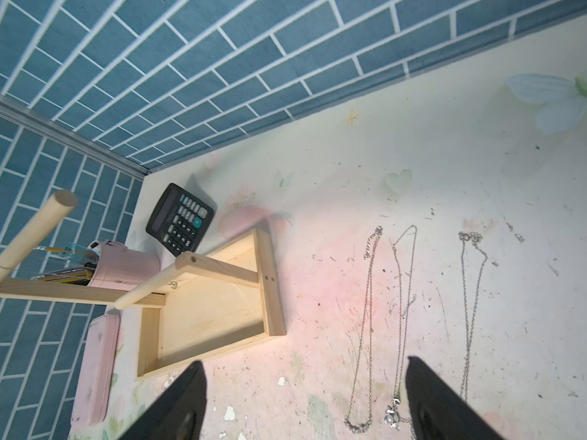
Q: How far does the camera sit from the spot at (x=39, y=398)? Roughly is fine. Tell me briefly.
A: Depth: 576mm.
Q: Which has the larger distance to the camera, the spot at (x=575, y=311) or the spot at (x=62, y=327)? Tell me briefly.
A: My answer is the spot at (x=62, y=327).
Q: Check whether the spot at (x=138, y=120) lies at a greater depth than the spot at (x=553, y=414). True or false?
A: true
